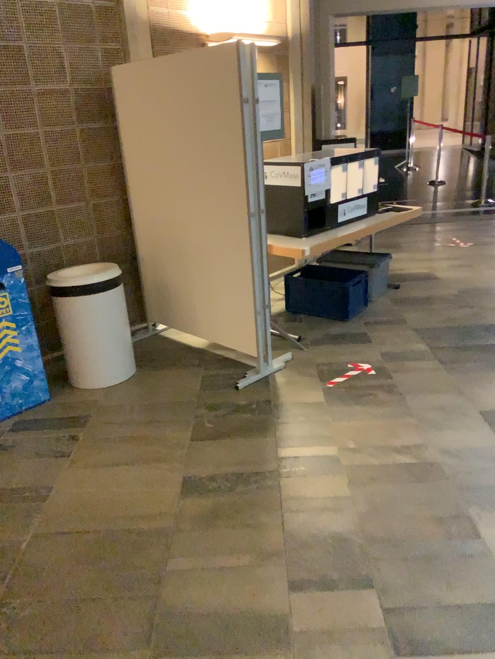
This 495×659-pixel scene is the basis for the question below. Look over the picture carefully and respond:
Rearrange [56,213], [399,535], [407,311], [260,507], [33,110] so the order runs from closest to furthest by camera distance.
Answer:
[399,535] < [260,507] < [33,110] < [56,213] < [407,311]

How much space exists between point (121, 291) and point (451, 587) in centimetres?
250

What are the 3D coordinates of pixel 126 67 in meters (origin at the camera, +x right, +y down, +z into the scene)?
(-0.78, -1.66, 3.56)

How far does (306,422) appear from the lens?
296cm

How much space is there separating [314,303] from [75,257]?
1900 millimetres

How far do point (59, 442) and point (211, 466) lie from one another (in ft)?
2.90

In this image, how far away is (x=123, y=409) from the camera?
325 centimetres

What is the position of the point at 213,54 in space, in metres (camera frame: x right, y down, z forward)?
(-0.18, -1.45, 2.95)

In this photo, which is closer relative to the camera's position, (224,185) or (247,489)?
(247,489)

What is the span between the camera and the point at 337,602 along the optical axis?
1.86 m

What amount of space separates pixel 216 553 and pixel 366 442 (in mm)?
991

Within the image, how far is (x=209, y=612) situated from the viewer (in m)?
1.86

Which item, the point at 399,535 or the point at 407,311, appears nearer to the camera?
the point at 399,535

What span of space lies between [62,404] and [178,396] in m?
0.72

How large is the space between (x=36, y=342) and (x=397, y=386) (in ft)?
7.26

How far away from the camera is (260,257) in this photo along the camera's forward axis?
3303 mm

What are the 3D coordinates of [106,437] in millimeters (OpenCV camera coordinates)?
(-762, 626, 2959)

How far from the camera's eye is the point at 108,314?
11.2ft

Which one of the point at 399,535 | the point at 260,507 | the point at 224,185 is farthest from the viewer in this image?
the point at 224,185

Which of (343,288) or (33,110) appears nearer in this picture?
(33,110)

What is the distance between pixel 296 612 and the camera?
1.83 meters

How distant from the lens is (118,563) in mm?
2090

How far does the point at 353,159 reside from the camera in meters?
4.25
